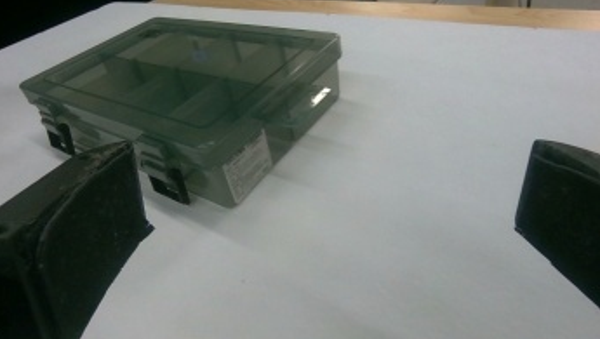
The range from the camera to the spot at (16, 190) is 254 millimetres.
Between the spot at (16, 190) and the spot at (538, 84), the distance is 360 millimetres.
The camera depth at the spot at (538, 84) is 253 millimetres.
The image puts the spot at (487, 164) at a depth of 204 millimetres.
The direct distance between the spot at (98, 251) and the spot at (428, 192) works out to 162 millimetres.
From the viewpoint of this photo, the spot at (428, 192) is 196 millimetres away.
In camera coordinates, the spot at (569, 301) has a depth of 142 millimetres.
